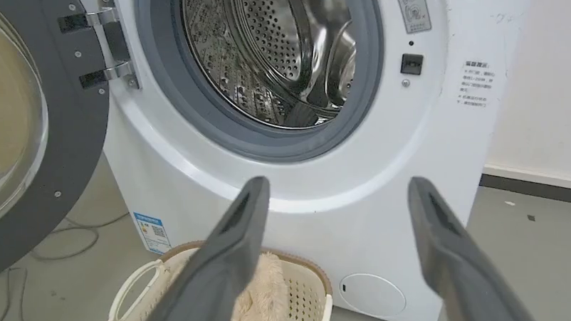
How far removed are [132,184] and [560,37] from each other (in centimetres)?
91.6

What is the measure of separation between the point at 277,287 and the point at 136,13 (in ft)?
1.386

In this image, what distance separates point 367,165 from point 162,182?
14.48 inches

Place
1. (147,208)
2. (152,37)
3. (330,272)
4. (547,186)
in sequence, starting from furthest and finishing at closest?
1. (547,186)
2. (147,208)
3. (330,272)
4. (152,37)

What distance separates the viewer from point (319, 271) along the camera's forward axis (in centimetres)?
54.7

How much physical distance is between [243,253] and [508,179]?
3.239 feet

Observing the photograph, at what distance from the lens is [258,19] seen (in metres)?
0.789

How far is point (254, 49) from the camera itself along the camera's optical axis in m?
0.813

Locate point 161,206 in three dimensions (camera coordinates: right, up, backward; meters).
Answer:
(-0.228, -0.085, -0.676)

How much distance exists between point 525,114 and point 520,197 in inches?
9.74

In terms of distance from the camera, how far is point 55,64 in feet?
1.527

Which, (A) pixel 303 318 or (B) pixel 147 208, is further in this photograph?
(B) pixel 147 208

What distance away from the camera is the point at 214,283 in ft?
0.249

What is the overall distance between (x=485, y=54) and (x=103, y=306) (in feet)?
2.583

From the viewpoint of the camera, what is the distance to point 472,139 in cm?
36.3

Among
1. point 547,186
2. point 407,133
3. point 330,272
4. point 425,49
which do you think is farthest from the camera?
point 547,186

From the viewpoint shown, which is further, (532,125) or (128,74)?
(532,125)

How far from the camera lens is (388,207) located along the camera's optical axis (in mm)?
461

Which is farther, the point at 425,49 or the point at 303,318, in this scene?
the point at 303,318

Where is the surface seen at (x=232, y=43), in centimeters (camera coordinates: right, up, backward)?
(-11.5, 25.9, -79.4)

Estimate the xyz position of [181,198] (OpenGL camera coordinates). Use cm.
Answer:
(-18.1, -6.8, -63.9)

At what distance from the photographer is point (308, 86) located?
0.864 meters

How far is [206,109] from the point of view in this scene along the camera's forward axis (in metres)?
0.554
